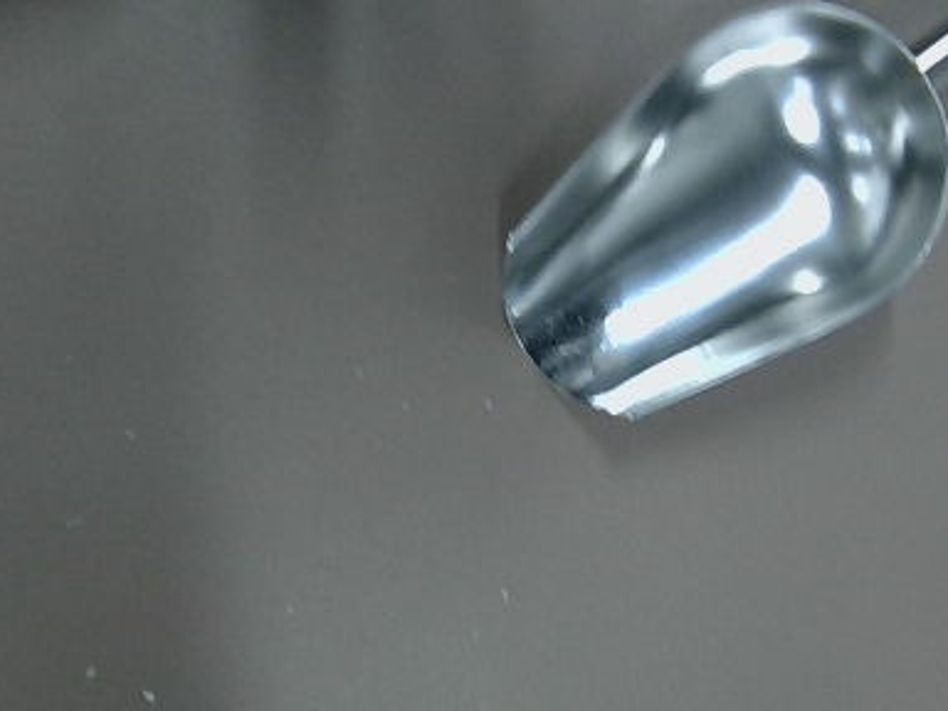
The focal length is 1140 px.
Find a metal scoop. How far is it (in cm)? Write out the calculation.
Position in the image: (764, 198)
Opposite edges: (747, 14), (939, 226)
Apparent span = √((939 - 747)² + (226 - 14)²) = 286 px
Physical span ≈ 8.8 cm
Distance = focal length × physical span / apparent span = 1140 × 8.8 / 286 = 35.1 cm
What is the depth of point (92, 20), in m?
0.361
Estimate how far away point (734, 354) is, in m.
0.364
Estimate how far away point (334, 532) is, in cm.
36.9
